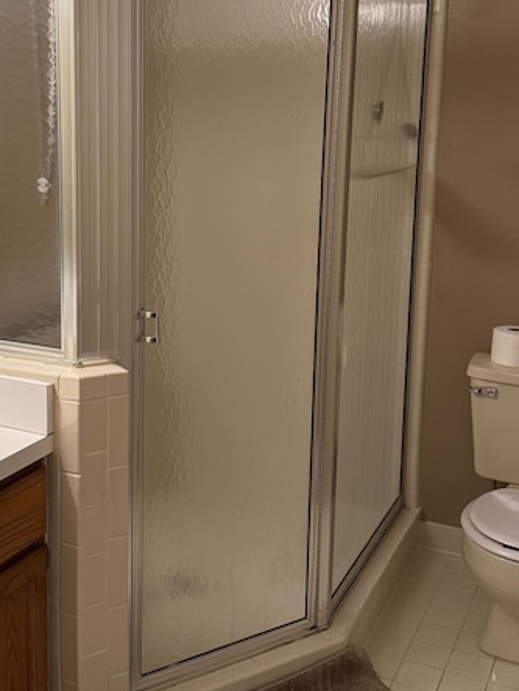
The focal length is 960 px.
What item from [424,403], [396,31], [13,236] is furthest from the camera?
[424,403]

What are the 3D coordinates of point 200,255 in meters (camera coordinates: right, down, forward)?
(-0.14, -0.21, 2.21)

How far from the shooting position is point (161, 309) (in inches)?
84.5

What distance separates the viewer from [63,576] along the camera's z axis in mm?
2063

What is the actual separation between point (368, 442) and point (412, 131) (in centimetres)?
96

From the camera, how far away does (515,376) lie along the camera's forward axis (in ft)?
9.53

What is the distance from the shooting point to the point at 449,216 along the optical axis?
305cm

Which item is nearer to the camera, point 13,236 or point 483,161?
point 13,236

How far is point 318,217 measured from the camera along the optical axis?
2373mm

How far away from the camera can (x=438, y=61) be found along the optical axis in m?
2.96

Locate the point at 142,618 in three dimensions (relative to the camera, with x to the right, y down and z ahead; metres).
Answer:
(-0.27, 0.63, 2.26)

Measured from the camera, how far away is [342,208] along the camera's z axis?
7.80 feet

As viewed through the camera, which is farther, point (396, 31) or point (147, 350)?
point (396, 31)

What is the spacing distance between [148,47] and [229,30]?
0.80 ft

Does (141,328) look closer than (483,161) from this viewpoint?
Yes

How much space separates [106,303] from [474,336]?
1492mm

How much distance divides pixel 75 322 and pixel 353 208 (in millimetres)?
876

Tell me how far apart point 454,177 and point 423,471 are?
0.99 metres

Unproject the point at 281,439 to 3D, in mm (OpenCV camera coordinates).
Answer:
(53, 235, 2471)

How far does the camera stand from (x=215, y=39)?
2.11 m

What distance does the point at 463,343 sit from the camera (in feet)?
10.3

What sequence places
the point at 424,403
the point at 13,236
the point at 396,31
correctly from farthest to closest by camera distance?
the point at 424,403 > the point at 396,31 > the point at 13,236

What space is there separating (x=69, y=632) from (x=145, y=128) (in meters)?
1.09
